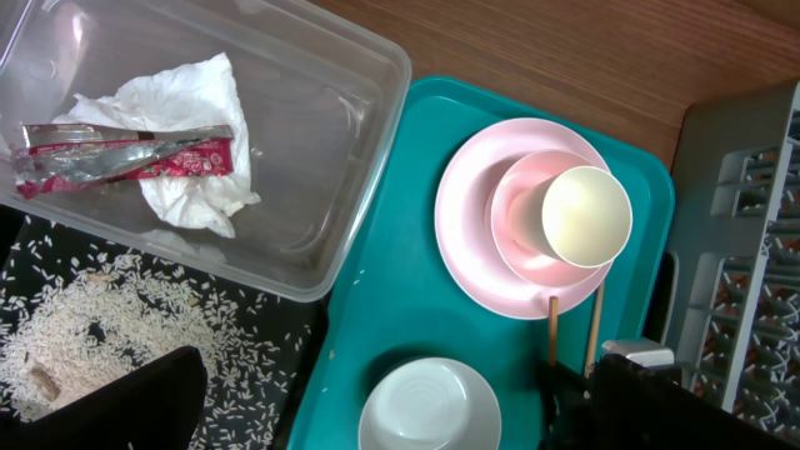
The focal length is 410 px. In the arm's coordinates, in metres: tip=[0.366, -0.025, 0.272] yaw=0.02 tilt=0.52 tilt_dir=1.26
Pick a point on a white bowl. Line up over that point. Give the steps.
White bowl: pixel (431, 410)
Where the gripper would land: (343, 272)
Offset right in the image ≈ 0.082 m
Offset up in the image ≈ -0.128 m
Image right, in the arm's axes = (cos(yaw), sin(yaw)) = (cos(0.02), sin(0.02)) = (1.000, 0.020)
Image up, in the arm's axes = (-sin(yaw), cos(yaw)) = (-0.020, 1.000)
Move = offset right × image right + offset up × image up = 0.082 × (1.000, 0.020) + (-0.128) × (-0.020, 1.000) = (0.085, -0.126) m
Target = tip + move = (0.366, -0.025) + (0.085, -0.126) = (0.451, -0.151) m
Length of the move = √(0.085² + (-0.126)²) = 0.152 m
Lined up before moving (within 0.02 m)? 0.152 ≥ 0.02, so no
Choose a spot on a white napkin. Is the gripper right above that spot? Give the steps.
White napkin: pixel (184, 99)
Where the gripper would land: (343, 272)
Offset right in the image ≈ -0.129 m
Offset up in the image ≈ 0.139 m
Image right, in the arm's axes = (cos(yaw), sin(yaw)) = (cos(0.02), sin(0.02)) = (1.000, 0.020)
Image up, in the arm's axes = (-sin(yaw), cos(yaw)) = (-0.020, 1.000)
Move = offset right × image right + offset up × image up = -0.129 × (1.000, 0.020) + 0.139 × (-0.020, 1.000) = (-0.132, 0.136) m
Target = tip + move = (0.366, -0.025) + (-0.132, 0.136) = (0.234, 0.111) m
Length of the move = √((-0.132)² + 0.136²) = 0.190 m
Lined up (within 0.02 m)? 0.190 ≥ 0.02, so no
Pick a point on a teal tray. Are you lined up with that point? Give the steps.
Teal tray: pixel (404, 314)
Where the gripper would land: (343, 272)
Offset right in the image ≈ 0.056 m
Offset up in the image ≈ -0.038 m
Image right, in the arm's axes = (cos(yaw), sin(yaw)) = (cos(0.02), sin(0.02)) = (1.000, 0.020)
Image up, in the arm's axes = (-sin(yaw), cos(yaw)) = (-0.020, 1.000)
Move = offset right × image right + offset up × image up = 0.056 × (1.000, 0.020) + (-0.038) × (-0.020, 1.000) = (0.057, -0.037) m
Target = tip + move = (0.366, -0.025) + (0.057, -0.037) = (0.423, -0.062) m
Length of the move = √(0.057² + (-0.037)²) = 0.068 m
Lined up (within 0.02 m)? 0.068 ≥ 0.02, so no
